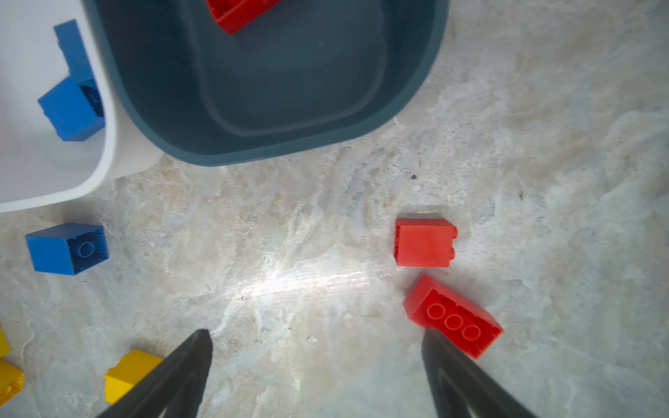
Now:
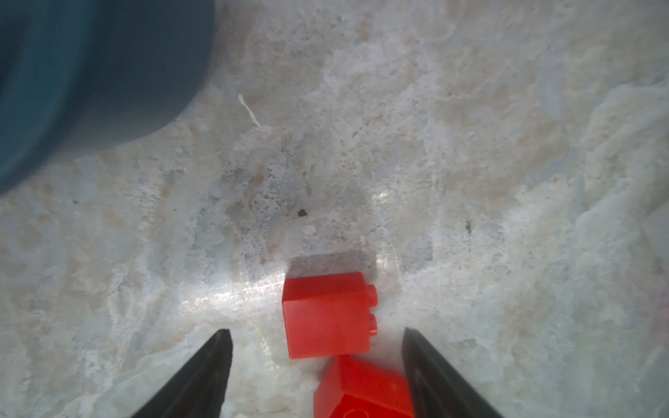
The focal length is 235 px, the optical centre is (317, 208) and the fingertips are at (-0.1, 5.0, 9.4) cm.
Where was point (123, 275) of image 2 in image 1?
[302, 205]
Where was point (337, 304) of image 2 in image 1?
[433, 231]
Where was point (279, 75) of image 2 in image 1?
[414, 98]
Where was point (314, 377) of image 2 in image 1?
[402, 293]
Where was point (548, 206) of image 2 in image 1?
[578, 186]
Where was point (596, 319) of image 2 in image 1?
[619, 277]
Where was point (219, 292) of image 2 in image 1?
[354, 222]
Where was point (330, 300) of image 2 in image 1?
[429, 228]
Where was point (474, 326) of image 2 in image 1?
[521, 270]
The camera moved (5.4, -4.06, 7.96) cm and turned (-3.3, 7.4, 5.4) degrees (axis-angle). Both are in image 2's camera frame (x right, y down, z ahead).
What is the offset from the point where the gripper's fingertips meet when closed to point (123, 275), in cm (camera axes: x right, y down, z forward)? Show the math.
In image 1: (302, 205)
Lens distortion: small
Corrected for the turn = (302, 205) rotated by (3.3, -7.4, -5.4) degrees = (270, 194)
Parallax in x = 270 − 123 = 147 px
Pixels from centre = 270 − 317 = -47 px
Depth = (focal length × move right − pixels from centre × move ahead) / parallax = (235 × 5.4 − (-47) × 7.96) / 147 = (1269 − (-374.12)) / 147 = 1643.12 / 147 = 11.2 cm
Right of the camera ≈ -9.2 cm
Down from the camera ≈ 3.0 cm
From the fingertips = (right, down, depth) − fingertips = (-9.2, 3.0, 11.2) − (-0.1, 5.0, 9.4) = (-9.1, -2.0, 1.8) cm
Between the fingers? no
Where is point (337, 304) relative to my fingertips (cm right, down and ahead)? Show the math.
In image 1: (433, 231)
Lens distortion: small
Corrected for the turn = (433, 231) rotated by (3.3, -7.4, -5.4) degrees = (398, 208)
Parallax in y = 208 − 304 = -96 px
Pixels from centre = 208 − 208 = 0 px
Depth = (focal length × move down − pixels from centre × move ahead) / parallax = (235 × (-4.06) − 0 × 7.96) / (-96) = (-954.1 − 0) / (-96) = -954.1 / (-96) = 9.9 cm
Right of the camera ≈ 0.9 cm
Down from the camera ≈ 3.8 cm
From the fingertips = (right, down, depth) − fingertips = (0.9, 3.8, 9.9) − (-0.1, 5.0, 9.4) = (1.0, -1.2, 0.5) cm
Between the fingers? maybe
